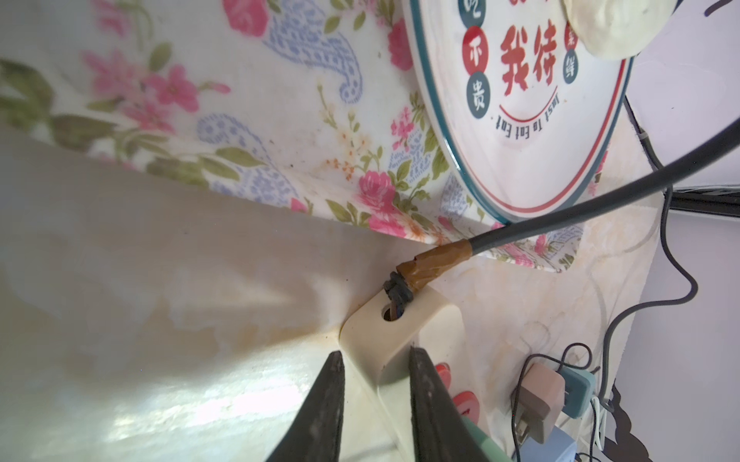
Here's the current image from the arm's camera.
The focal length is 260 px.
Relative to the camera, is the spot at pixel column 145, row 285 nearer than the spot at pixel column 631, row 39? yes
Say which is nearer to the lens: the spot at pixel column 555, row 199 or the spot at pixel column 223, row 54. spot at pixel column 223, row 54
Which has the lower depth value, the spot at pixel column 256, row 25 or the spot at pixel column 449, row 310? spot at pixel column 256, row 25
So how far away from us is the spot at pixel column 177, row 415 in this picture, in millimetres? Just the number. 82
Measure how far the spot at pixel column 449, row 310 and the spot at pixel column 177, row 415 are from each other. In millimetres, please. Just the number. 100
